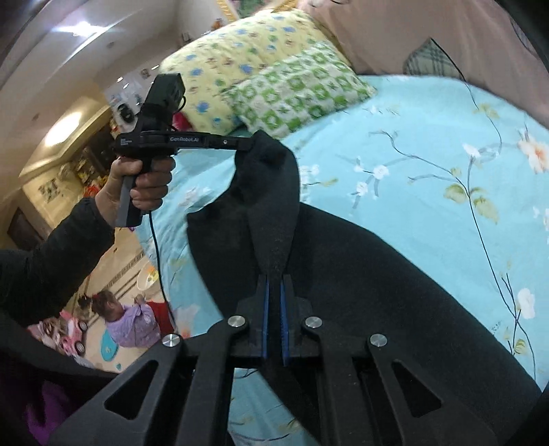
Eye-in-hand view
Question: What's the depth of pixel (119, 268) in this frame?
Answer: 2.114 m

Question: What's the depth of the black pants located at (343, 274) in this frame?
Answer: 0.172 m

Question: What's the depth of pixel (430, 330) in this frame?
Answer: 0.107 m

